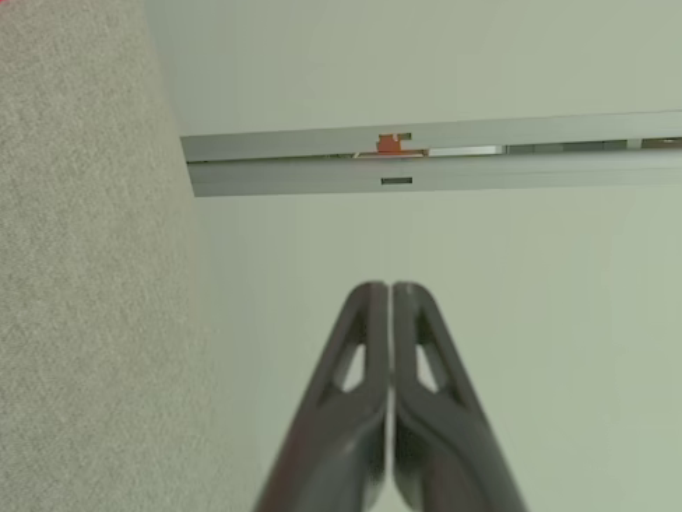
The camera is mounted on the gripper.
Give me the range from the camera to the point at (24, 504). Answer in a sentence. The camera's distance to the point at (24, 504) comes out to 242 mm.
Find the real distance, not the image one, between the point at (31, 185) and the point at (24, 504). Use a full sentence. Measured point to point, the point at (31, 185) and the point at (24, 504) are 114 mm apart.
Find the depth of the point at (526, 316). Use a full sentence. The point at (526, 316) lies at roughly 838 mm from the camera.
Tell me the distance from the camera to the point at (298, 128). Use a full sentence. The camera sees the point at (298, 128) at a depth of 738 mm.
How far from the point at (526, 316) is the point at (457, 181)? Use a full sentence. The 3D distance between the point at (457, 181) and the point at (526, 316) comes to 206 mm.
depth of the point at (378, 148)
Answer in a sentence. The camera's distance to the point at (378, 148) comes out to 742 mm.
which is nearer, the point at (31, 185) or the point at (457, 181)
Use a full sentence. Between the point at (31, 185) and the point at (457, 181), the one closer to the camera is the point at (31, 185).
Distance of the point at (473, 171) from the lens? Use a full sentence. The camera is separated from the point at (473, 171) by 745 mm.
